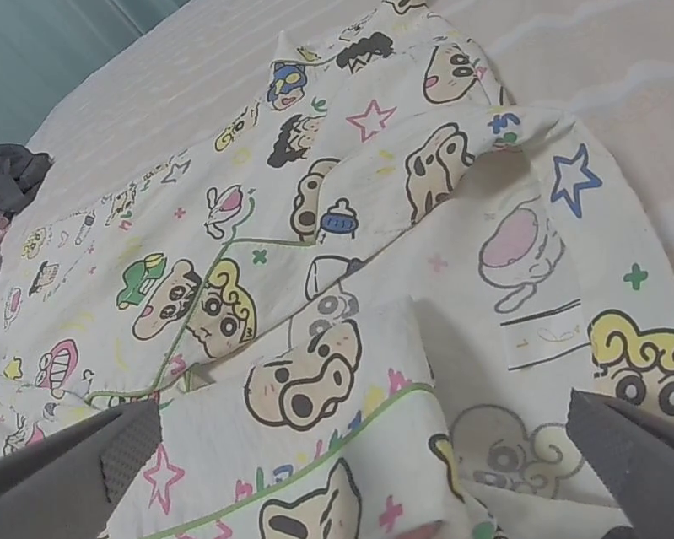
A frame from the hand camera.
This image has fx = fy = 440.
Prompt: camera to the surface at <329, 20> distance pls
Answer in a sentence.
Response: The surface at <329, 20> sits 39.9 centimeters from the camera.

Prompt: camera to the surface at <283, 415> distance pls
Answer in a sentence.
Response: The surface at <283, 415> sits 15.3 centimeters from the camera.

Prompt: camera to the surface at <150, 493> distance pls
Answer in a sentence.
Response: The surface at <150, 493> sits 16.5 centimeters from the camera.

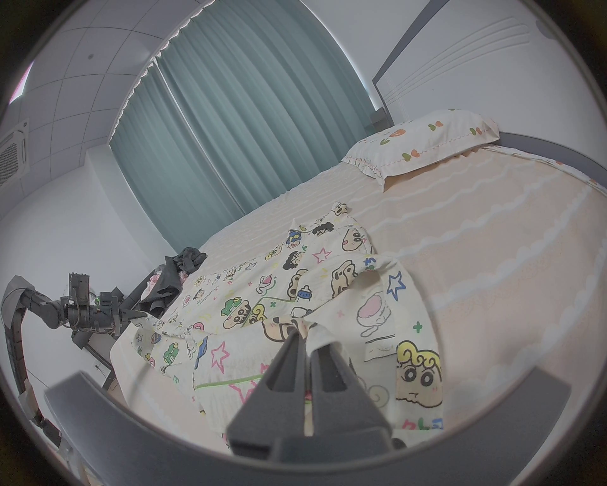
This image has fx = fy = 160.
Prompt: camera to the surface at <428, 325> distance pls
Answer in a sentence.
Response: The surface at <428, 325> sits 9.1 centimeters from the camera.

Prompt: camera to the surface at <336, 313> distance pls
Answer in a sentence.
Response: The surface at <336, 313> sits 15.6 centimeters from the camera.

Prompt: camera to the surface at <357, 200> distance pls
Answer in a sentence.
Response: The surface at <357, 200> sits 37.6 centimeters from the camera.

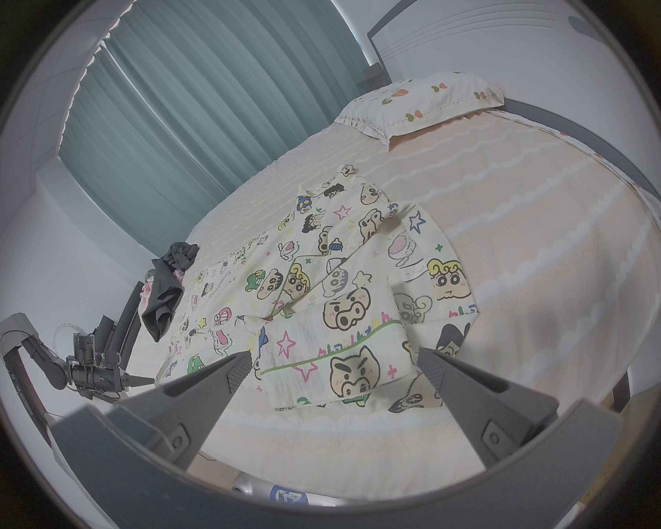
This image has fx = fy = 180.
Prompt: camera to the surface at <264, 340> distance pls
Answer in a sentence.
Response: The surface at <264, 340> sits 17.7 centimeters from the camera.

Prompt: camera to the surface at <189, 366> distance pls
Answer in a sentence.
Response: The surface at <189, 366> sits 24.9 centimeters from the camera.

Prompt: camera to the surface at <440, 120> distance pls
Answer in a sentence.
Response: The surface at <440, 120> sits 32.4 centimeters from the camera.

